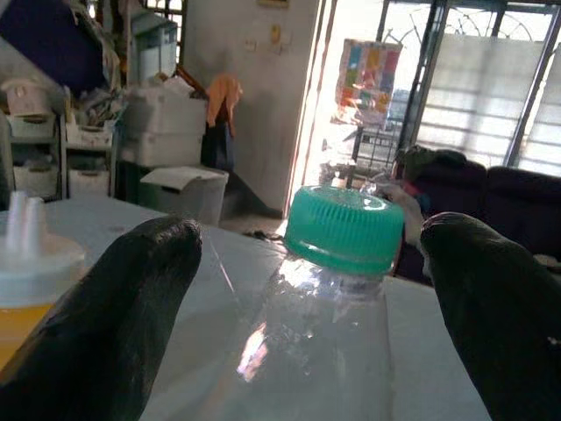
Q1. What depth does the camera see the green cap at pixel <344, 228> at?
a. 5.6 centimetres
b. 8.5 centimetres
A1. b

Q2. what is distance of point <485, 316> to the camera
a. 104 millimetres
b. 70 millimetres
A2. b

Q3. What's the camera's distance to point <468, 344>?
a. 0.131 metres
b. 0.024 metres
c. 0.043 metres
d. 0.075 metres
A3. d

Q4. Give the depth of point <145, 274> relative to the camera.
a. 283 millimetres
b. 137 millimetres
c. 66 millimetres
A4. c

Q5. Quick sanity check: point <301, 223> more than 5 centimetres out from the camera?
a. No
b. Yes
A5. b

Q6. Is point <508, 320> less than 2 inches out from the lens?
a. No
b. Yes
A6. a

